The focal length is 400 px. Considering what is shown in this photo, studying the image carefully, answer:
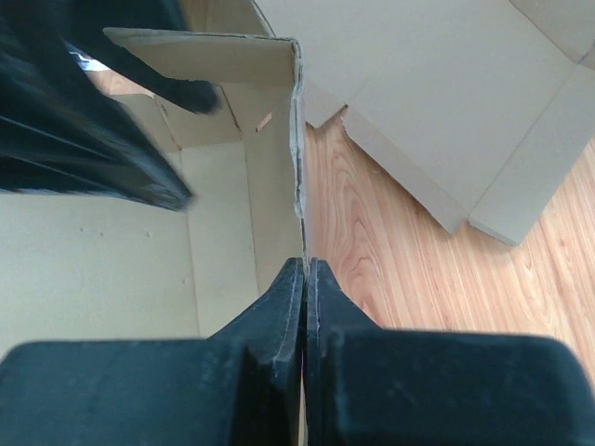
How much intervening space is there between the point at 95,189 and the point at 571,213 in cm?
50.4

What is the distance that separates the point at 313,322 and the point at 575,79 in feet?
1.810

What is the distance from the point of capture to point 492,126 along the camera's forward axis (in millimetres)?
454

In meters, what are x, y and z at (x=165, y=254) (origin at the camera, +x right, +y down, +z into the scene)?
(-0.116, 0.027, 0.353)

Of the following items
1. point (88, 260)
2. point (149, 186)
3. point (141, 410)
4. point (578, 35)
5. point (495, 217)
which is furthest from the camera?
point (578, 35)

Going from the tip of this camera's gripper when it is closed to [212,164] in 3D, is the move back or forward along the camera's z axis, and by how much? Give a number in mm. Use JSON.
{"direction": "forward", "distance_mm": 205}

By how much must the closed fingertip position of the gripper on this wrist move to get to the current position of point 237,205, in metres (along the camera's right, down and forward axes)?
(-0.050, -0.032, 0.208)

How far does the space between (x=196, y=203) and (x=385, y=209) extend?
0.645 feet

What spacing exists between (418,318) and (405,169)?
0.158 meters

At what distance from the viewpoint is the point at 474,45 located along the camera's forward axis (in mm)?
464

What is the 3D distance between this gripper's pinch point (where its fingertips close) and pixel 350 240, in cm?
27.3

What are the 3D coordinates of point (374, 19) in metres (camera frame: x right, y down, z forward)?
(0.088, -0.232, 0.450)

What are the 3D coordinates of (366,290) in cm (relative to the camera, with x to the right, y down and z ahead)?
(7.2, 7.0, 41.2)

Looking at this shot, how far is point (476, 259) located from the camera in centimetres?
43.3

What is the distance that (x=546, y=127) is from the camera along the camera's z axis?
45.9 cm

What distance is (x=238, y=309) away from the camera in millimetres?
355

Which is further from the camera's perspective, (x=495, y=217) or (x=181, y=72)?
(x=495, y=217)

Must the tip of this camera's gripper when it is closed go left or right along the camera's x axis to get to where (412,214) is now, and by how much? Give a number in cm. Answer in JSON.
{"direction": "right", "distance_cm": 12.8}

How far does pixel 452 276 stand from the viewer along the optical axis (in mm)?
427

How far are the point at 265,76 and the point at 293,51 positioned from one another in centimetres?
2.5

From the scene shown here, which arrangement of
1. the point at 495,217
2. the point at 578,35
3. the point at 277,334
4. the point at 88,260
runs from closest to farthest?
1. the point at 277,334
2. the point at 88,260
3. the point at 495,217
4. the point at 578,35

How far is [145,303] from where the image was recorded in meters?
0.350

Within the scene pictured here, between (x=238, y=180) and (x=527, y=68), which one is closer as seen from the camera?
(x=238, y=180)

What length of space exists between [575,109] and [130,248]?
0.512 metres

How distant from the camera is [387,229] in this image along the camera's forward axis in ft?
1.389

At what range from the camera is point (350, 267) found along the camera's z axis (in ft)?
1.352

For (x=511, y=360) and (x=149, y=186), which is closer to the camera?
(x=511, y=360)
